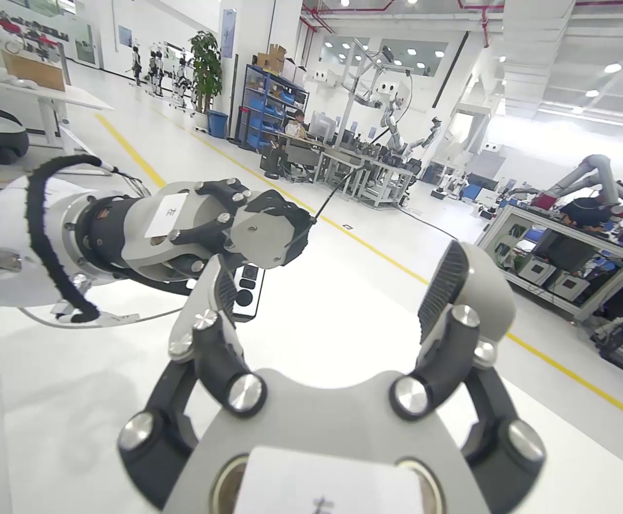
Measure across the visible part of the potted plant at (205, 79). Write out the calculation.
Actual span: about 51.8 cm
Opposite edges: (194, 80), (221, 78)
Apparent span = sqrt((221 - 194)^2 + (80 - 78)^2) = 27 px
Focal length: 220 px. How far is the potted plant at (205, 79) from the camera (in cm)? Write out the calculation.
Depth = focal length * actual span / apparent span = 220 * 51.8 / 27 = 422.1 cm
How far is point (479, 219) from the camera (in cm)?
530.8
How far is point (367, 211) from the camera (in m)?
3.850
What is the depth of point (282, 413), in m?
0.053
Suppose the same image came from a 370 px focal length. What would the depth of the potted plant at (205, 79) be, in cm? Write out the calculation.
Depth = focal length * actual span / apparent span = 370 * 51.8 / 27 = 709.9 cm
